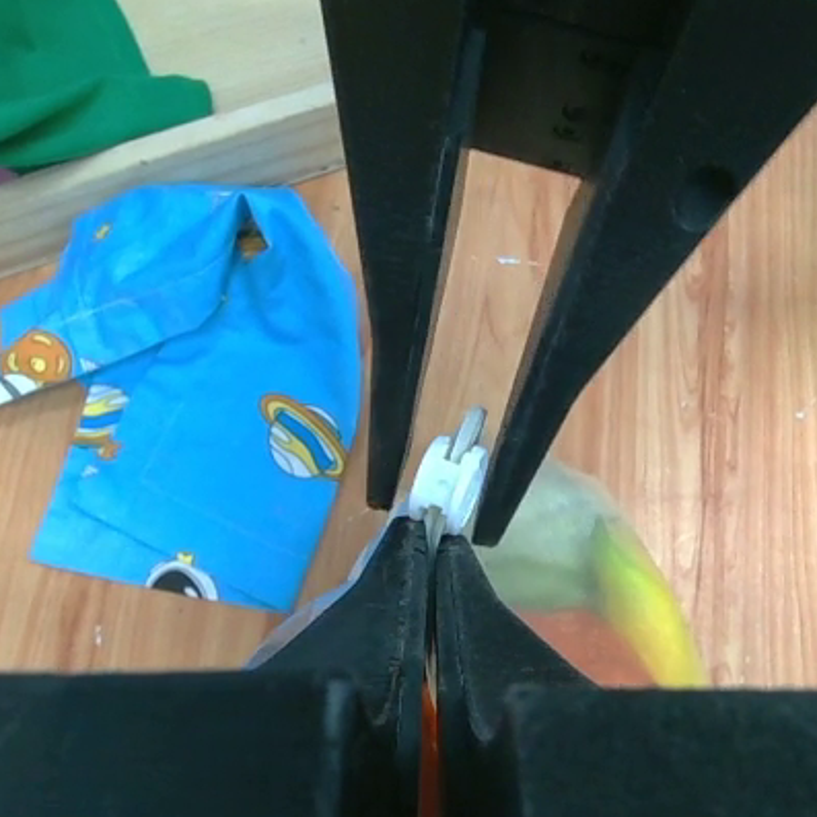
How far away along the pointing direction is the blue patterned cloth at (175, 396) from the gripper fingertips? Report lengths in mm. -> 203
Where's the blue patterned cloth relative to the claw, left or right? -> left
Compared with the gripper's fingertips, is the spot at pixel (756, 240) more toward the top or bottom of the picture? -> top
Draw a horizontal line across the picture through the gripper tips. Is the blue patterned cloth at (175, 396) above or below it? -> above
